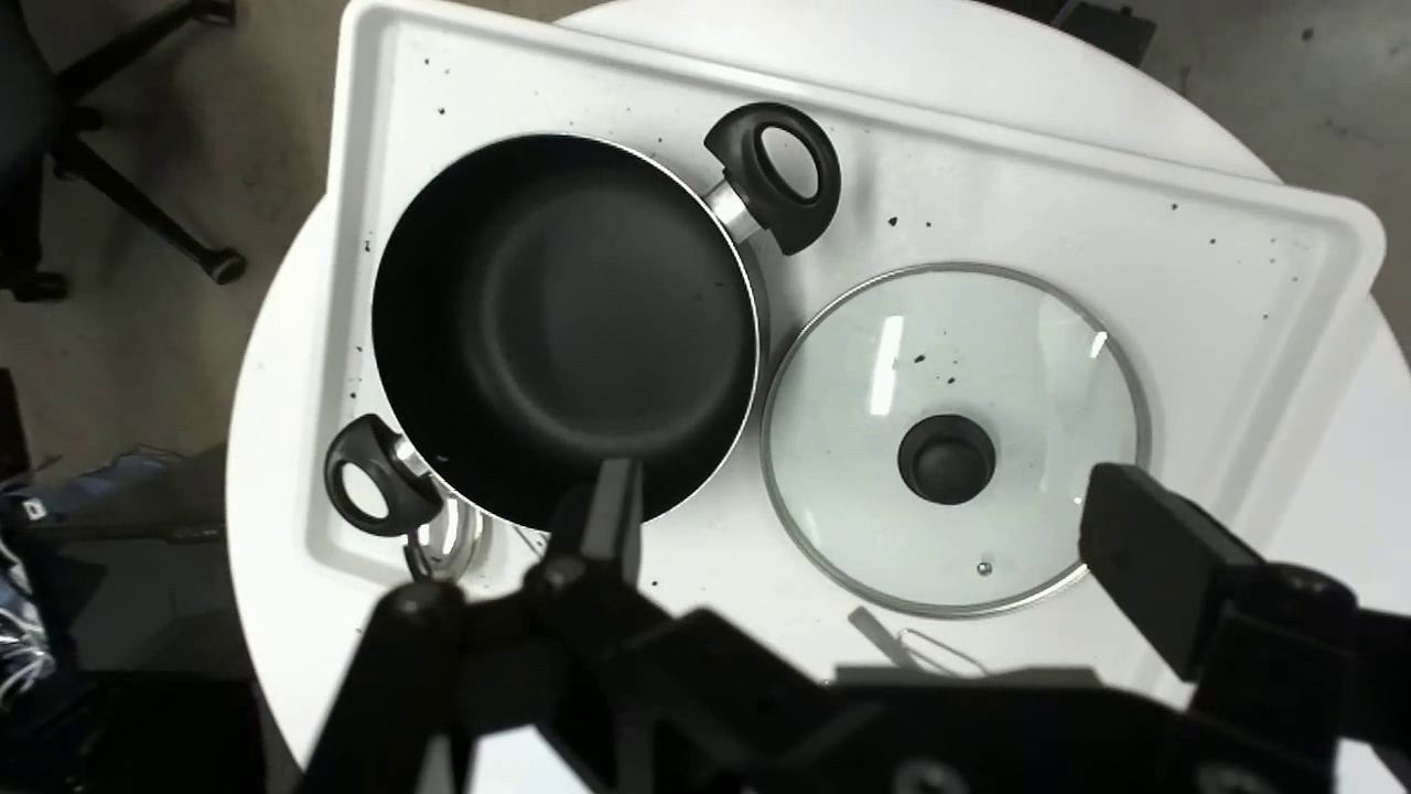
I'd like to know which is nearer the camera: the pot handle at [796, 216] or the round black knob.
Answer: The pot handle.
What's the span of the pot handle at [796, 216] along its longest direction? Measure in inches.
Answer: ~3.0 in.
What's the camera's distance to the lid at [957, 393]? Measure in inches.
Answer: ~21.4 in.
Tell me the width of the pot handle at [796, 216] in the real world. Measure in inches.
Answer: ~2.1 in.
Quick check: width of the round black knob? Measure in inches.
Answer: ~2.3 in.
